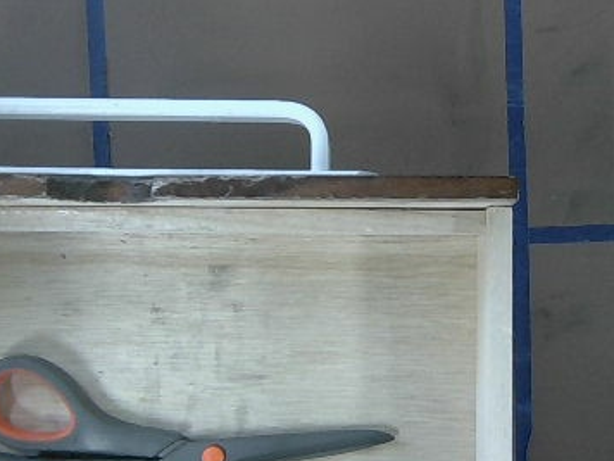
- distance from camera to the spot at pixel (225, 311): 378 mm
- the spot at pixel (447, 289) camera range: 366 mm
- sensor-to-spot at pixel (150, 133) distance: 485 mm
